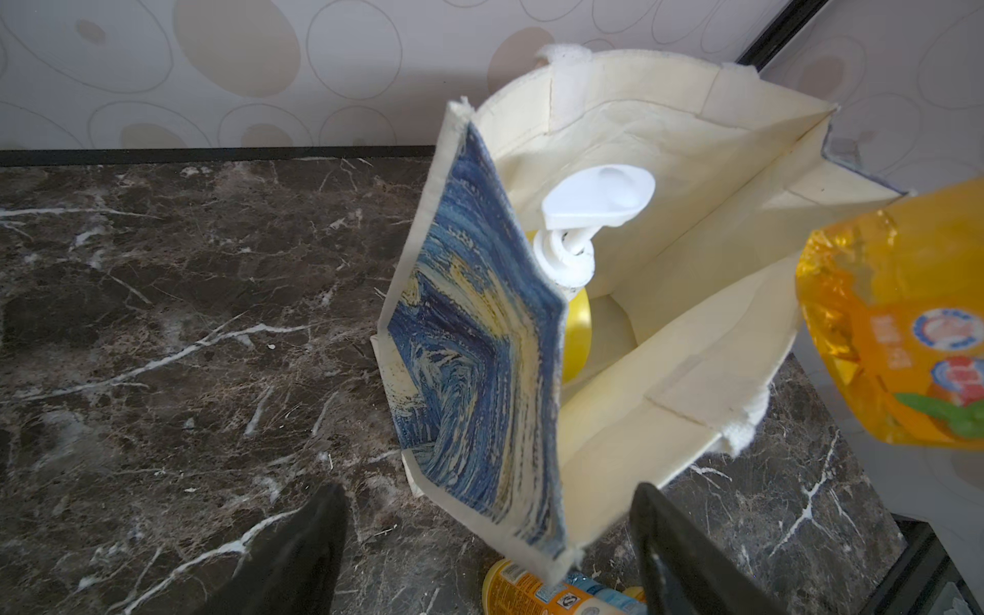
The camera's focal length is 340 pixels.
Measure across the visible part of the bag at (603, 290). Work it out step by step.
Real size ≈ 16.5 cm
Endpoints: (426, 182), (768, 391)
Size in the image = √((768 - 426)² + (391 - 182)²) = 401 px
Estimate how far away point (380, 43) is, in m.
0.391
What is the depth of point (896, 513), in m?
0.554
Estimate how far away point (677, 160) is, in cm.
27.0
